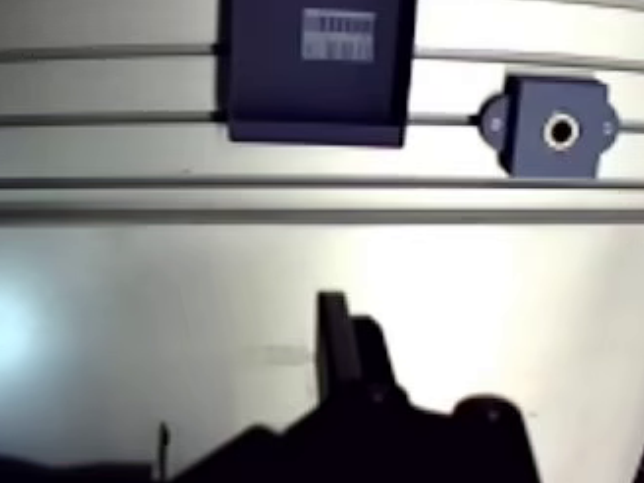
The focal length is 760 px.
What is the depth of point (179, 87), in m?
0.54
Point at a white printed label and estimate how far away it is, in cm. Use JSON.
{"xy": [334, 32], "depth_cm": 51.8}
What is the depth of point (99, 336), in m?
0.60
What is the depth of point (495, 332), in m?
0.61
